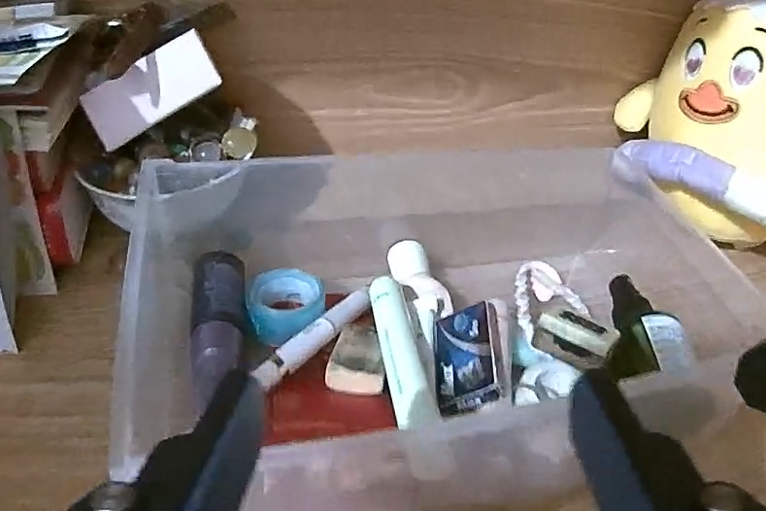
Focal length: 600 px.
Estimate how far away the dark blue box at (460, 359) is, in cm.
26.1
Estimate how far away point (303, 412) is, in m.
0.220
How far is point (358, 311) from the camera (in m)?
0.282
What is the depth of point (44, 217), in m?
0.263
